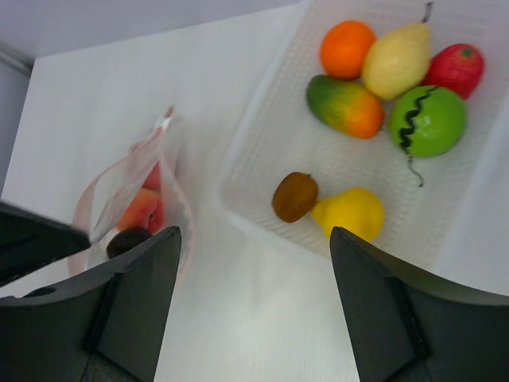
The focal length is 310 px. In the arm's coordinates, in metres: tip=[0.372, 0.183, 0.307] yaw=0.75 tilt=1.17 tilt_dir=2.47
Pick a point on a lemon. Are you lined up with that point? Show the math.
Lemon: at (350, 213)
Where the gripper would land if lowered vertically: (317, 260)
Offset right in the image ≈ 0.036 m
Offset up in the image ≈ 0.051 m
Image right, in the arm's axes = (cos(yaw), sin(yaw)) = (cos(0.75), sin(0.75)) = (0.732, 0.682)
Image up, in the arm's axes = (-sin(yaw), cos(yaw)) = (-0.682, 0.732)
Move = offset right × image right + offset up × image up = 0.036 × (0.732, 0.682) + 0.051 × (-0.682, 0.732) = (-0.008, 0.062) m
Target = tip + move = (0.372, 0.183) + (-0.008, 0.062) = (0.364, 0.245) m
Length of the move = √((-0.008)² + 0.062²) = 0.063 m
Lined up (within 0.02 m)? 0.063 ≥ 0.02, so no
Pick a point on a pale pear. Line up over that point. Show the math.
Pale pear: at (396, 60)
Where the gripper would land if lowered vertically: (317, 260)
Offset right in the image ≈ 0.103 m
Offset up in the image ≈ 0.221 m
Image right, in the arm's axes = (cos(yaw), sin(yaw)) = (cos(0.75), sin(0.75)) = (0.732, 0.682)
Image up, in the arm's axes = (-sin(yaw), cos(yaw)) = (-0.682, 0.732)
Move = offset right × image right + offset up × image up = 0.103 × (0.732, 0.682) + 0.221 × (-0.682, 0.732) = (-0.075, 0.232) m
Target = tip + move = (0.372, 0.183) + (-0.075, 0.232) = (0.297, 0.415) m
Length of the move = √((-0.075)² + 0.232²) = 0.244 m
Lined up already (within 0.02 m)? 0.244 ≥ 0.02, so no
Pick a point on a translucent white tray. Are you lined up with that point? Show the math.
Translucent white tray: at (318, 159)
Where the gripper would land if lowered vertically: (317, 260)
Offset right in the image ≈ -0.005 m
Offset up in the image ≈ 0.148 m
Image right, in the arm's axes = (cos(yaw), sin(yaw)) = (cos(0.75), sin(0.75)) = (0.732, 0.682)
Image up, in the arm's axes = (-sin(yaw), cos(yaw)) = (-0.682, 0.732)
Move = offset right × image right + offset up × image up = -0.005 × (0.732, 0.682) + 0.148 × (-0.682, 0.732) = (-0.105, 0.105) m
Target = tip + move = (0.372, 0.183) + (-0.105, 0.105) = (0.267, 0.288) m
Length of the move = √((-0.105)² + 0.105²) = 0.148 m
Lined up (within 0.02 m)? 0.148 ≥ 0.02, so no
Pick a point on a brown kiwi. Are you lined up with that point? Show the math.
Brown kiwi: at (294, 196)
Where the gripper would land if lowered vertically: (317, 260)
Offset right in the image ≈ -0.031 m
Offset up in the image ≈ 0.082 m
Image right, in the arm's axes = (cos(yaw), sin(yaw)) = (cos(0.75), sin(0.75)) = (0.732, 0.682)
Image up, in the arm's axes = (-sin(yaw), cos(yaw)) = (-0.682, 0.732)
Move = offset right × image right + offset up × image up = -0.031 × (0.732, 0.682) + 0.082 × (-0.682, 0.732) = (-0.079, 0.039) m
Target = tip + move = (0.372, 0.183) + (-0.079, 0.039) = (0.293, 0.222) m
Length of the move = √((-0.079)² + 0.039²) = 0.088 m
Lined up (within 0.02 m)? 0.088 ≥ 0.02, so no
